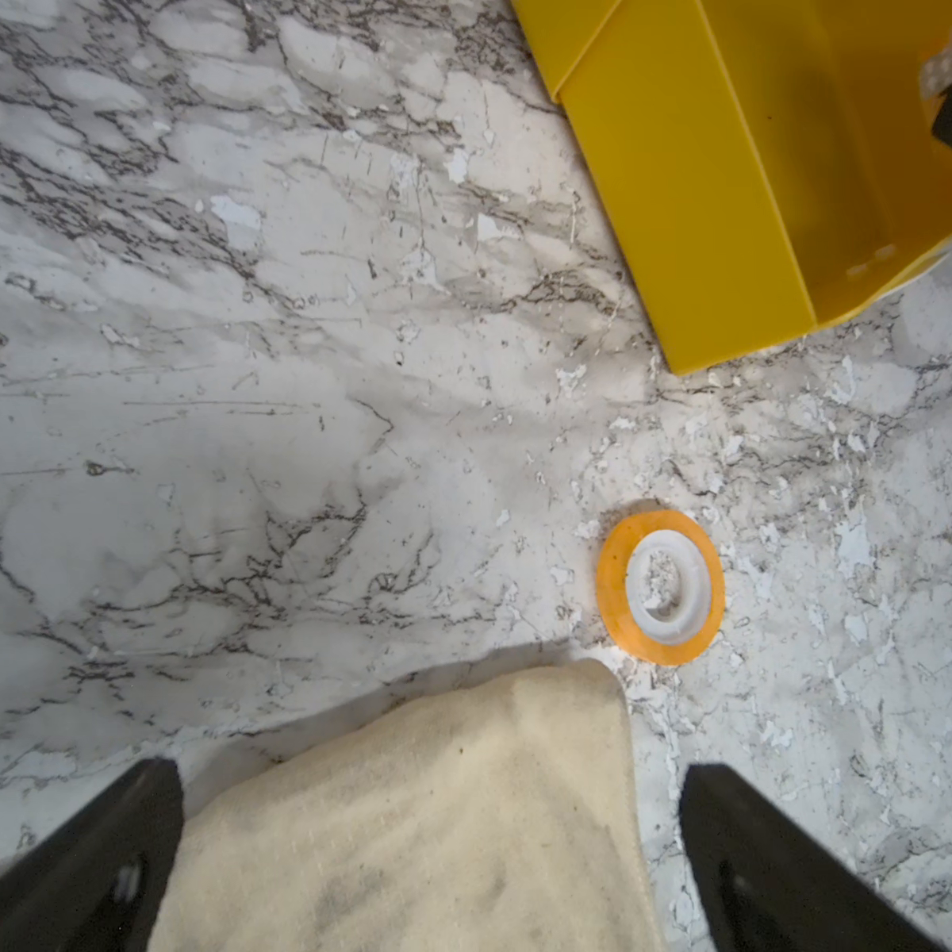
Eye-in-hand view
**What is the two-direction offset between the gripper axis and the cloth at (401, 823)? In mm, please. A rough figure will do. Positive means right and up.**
[-8, -66]

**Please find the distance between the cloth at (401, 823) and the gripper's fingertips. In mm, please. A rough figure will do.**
75

